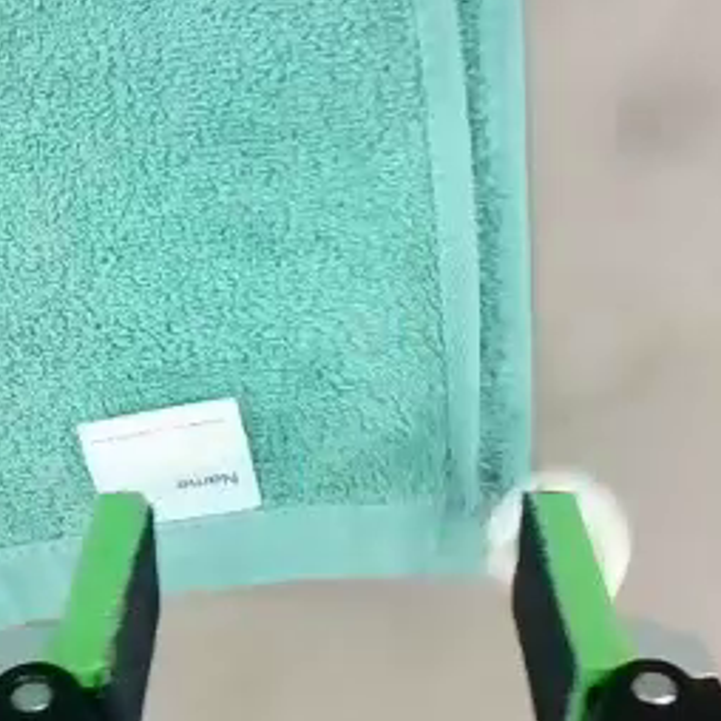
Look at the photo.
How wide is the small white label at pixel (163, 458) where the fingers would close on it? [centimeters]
I'd say 3.5 centimeters.

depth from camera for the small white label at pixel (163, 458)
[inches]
About 8.7 inches.

